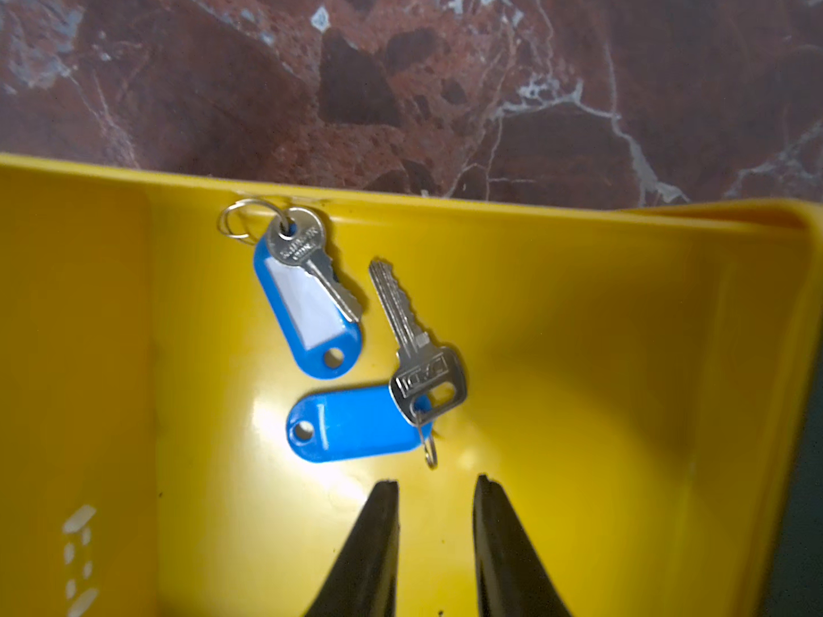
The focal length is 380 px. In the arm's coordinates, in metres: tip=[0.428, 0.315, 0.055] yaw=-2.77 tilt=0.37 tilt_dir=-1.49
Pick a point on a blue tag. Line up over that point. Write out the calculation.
Blue tag: at (346, 424)
Where the gripper would land: (425, 426)
Error right in the image ≈ -0.026 m
Error up in the image ≈ 0.002 m
Image right, in the arm's axes = (cos(yaw), sin(yaw)) = (cos(-2.77), sin(-2.77)) = (-0.932, -0.363)
Image up, in the arm's axes = (-sin(yaw), cos(yaw)) = (0.363, -0.932)
Move = error right × image right + error up × image up = -0.026 × (-0.932, -0.363) + 0.002 × (0.363, -0.932) = (0.025, 0.008) m
Target = tip + move = (0.428, 0.315) + (0.025, 0.008) = (0.453, 0.323) m
Distance to move = √(0.025² + 0.008²) = 0.026 m
Lined up to begin with (within 0.02 m)? 0.026 ≥ 0.02, so no
